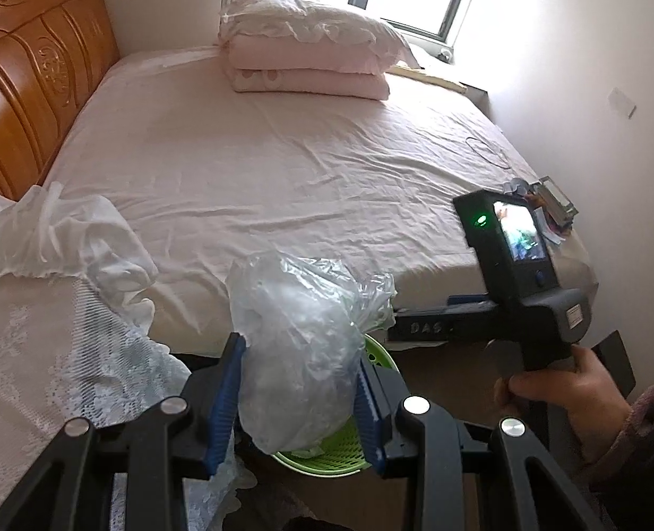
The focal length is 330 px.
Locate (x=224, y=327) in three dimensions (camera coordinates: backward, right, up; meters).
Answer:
(-0.578, -0.188, -0.114)

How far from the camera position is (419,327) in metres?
0.220

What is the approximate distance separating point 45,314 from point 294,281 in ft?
0.689

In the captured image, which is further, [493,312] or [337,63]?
[337,63]

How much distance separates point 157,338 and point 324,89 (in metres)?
1.048

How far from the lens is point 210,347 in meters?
0.579

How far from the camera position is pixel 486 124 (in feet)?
4.788

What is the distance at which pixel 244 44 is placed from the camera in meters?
0.879

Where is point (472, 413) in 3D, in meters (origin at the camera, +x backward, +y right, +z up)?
(-1.084, 0.575, -0.563)

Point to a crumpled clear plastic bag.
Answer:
(300, 341)

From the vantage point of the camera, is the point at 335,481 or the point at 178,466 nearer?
the point at 178,466

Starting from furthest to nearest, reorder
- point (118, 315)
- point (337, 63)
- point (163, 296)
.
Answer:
point (337, 63)
point (163, 296)
point (118, 315)

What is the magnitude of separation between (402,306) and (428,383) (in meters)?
0.568

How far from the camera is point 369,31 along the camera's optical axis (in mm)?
972

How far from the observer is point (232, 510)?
1.777ft

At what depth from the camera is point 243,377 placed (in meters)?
0.118

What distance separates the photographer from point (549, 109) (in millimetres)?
1457

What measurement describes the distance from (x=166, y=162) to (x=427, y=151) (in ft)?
2.781

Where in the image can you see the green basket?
[327,459]
